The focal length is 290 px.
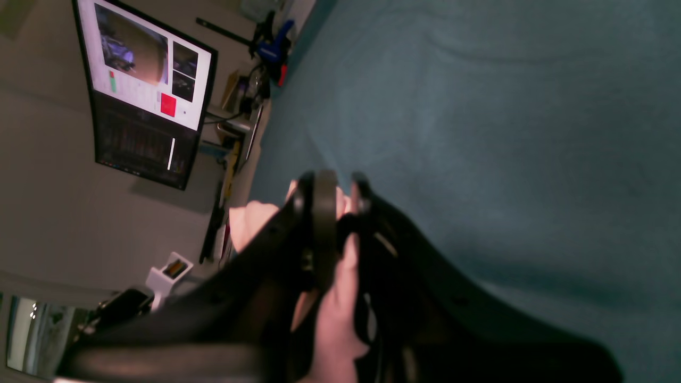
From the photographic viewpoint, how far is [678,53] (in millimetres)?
84

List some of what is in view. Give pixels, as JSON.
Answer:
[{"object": "lit screen", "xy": [148, 68]}]

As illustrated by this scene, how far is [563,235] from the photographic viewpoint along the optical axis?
103 millimetres

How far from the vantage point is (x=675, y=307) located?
0.08 m

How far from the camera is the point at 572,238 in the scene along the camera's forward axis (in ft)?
0.33

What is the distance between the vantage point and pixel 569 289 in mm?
98

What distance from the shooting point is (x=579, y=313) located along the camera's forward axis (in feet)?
0.31

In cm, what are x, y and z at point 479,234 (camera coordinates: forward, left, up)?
(13.2, -6.2, -1.9)

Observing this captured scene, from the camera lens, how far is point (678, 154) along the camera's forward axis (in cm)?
8.0

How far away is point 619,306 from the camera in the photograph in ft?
0.28
